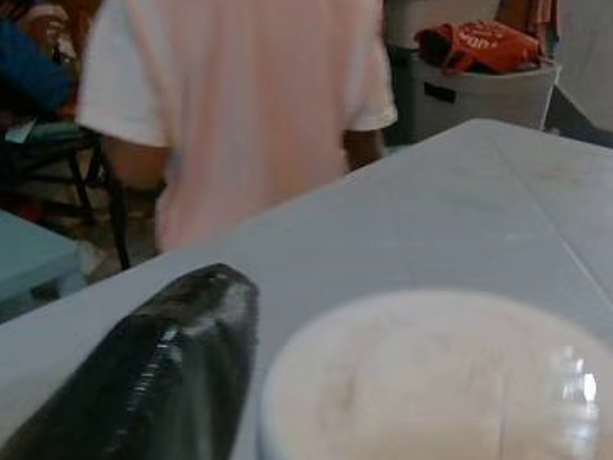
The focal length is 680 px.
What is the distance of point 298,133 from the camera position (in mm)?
861

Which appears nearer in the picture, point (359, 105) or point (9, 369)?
point (9, 369)

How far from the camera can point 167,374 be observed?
0.07m

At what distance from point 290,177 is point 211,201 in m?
0.10

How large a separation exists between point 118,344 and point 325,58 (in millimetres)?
811

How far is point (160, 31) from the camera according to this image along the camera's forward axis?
80.5cm

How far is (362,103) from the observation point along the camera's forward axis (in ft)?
2.91

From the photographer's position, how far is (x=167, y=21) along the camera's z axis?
81.0 cm

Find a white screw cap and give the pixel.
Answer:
[458, 450]

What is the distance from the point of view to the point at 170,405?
0.230 ft

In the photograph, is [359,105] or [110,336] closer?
[110,336]

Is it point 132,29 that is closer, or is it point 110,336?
point 110,336

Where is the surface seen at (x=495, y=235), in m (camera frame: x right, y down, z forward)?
(0.122, 0.003, 0.426)

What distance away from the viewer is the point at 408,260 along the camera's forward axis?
0.39 m

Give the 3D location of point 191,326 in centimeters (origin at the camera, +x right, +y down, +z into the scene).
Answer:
(-1.3, 1.1, 8.1)

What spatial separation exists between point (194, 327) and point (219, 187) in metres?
0.79

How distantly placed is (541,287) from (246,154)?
1.759 ft

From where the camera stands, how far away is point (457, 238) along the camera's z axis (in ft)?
1.38
